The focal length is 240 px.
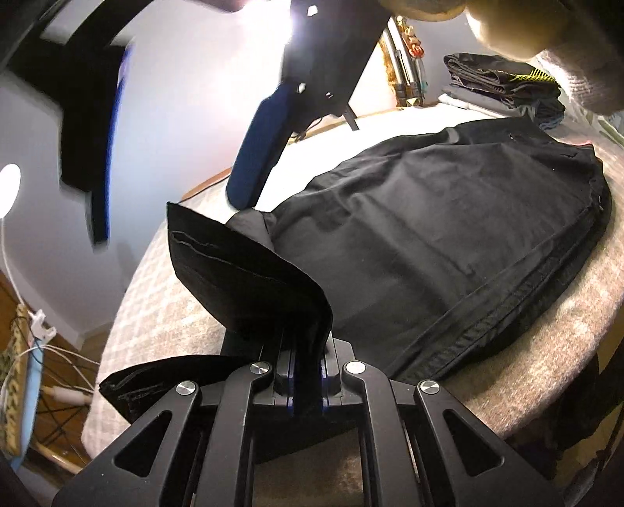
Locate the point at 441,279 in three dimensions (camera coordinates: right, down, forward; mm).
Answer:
(81, 13, 131)

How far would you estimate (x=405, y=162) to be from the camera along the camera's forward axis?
0.23 meters

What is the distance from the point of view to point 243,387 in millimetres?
67

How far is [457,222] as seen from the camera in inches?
6.16

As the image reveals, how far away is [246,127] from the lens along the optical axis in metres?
0.51

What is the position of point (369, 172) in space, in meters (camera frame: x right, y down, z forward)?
(0.063, -0.089, 0.231)

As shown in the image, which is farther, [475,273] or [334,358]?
[475,273]

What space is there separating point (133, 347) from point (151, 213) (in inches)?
21.41

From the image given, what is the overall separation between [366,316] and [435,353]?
0.05 m

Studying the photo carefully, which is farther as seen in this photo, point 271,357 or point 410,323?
point 410,323

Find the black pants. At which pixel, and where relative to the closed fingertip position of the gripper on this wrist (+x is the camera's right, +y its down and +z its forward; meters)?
(429, 242), offset (0.085, -0.046, 0.024)

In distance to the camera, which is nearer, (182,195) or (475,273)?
(475,273)

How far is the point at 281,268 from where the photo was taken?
0.09 meters

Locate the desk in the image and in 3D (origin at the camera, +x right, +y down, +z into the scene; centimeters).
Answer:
(163, 312), at (-15.4, 5.7, 21.9)

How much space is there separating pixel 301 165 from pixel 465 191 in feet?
0.83

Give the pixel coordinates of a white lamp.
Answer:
[9,187]

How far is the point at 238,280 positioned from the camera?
0.10 meters

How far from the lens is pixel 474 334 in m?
0.10

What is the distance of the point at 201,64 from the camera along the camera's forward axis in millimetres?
382

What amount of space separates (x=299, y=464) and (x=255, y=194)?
13.6 centimetres
